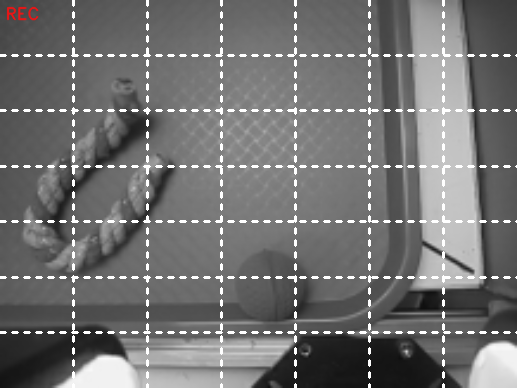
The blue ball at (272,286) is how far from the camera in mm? 251
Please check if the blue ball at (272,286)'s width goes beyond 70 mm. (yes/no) no
